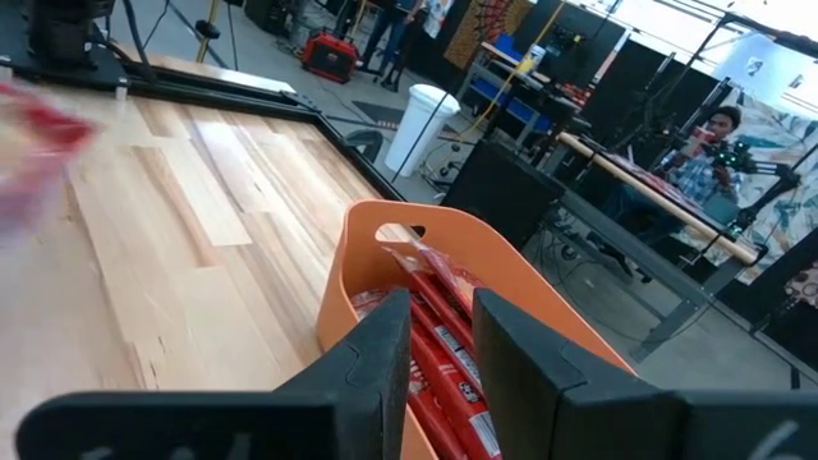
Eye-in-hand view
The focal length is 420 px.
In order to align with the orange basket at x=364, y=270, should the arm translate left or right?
left
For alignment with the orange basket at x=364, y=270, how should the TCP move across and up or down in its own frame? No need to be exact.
left 5 centimeters / down 11 centimeters
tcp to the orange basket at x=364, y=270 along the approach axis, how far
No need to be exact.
25 centimeters
